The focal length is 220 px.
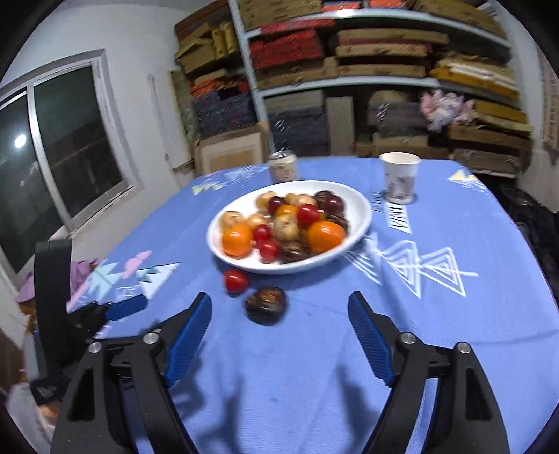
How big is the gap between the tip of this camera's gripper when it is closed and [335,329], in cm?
10.3

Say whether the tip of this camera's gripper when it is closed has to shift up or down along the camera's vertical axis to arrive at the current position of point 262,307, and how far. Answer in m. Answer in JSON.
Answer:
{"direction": "down", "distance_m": 0.035}

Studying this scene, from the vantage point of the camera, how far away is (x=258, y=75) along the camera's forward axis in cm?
111.2

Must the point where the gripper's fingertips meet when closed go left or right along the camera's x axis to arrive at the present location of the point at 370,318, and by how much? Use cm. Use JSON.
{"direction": "right", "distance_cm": 3.9}

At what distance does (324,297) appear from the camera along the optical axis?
0.235m

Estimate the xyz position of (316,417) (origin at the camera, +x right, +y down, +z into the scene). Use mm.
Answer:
(29, 147, 129)

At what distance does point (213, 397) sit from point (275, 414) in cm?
6.2

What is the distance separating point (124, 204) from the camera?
3.737 feet

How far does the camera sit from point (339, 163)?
1.829ft

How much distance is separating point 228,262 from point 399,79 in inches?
52.56

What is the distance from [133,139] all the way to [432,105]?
6.214ft

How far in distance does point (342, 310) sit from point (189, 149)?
5.727 feet

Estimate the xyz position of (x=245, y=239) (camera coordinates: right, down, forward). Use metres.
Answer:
(-0.049, 0.002, 0.296)

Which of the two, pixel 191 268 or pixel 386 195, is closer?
pixel 191 268

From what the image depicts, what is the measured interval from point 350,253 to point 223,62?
5.860ft

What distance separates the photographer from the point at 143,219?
4.199ft

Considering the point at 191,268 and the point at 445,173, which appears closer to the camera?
the point at 191,268

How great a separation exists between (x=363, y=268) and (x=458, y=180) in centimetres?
38.8

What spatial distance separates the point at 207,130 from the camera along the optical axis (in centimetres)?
155.3

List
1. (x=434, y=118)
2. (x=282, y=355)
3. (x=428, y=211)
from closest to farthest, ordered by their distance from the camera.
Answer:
1. (x=282, y=355)
2. (x=428, y=211)
3. (x=434, y=118)

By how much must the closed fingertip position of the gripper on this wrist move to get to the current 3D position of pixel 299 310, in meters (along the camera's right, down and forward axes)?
(0.019, 0.043, 0.099)

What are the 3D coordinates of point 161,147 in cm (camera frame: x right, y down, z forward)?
(-87.9, -67.0, 130.6)

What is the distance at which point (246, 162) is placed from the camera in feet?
4.640

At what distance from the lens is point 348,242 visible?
0.246 metres

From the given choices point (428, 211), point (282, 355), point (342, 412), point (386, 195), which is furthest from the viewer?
point (386, 195)

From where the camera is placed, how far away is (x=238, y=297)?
0.854 feet

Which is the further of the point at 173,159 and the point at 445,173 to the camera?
the point at 173,159
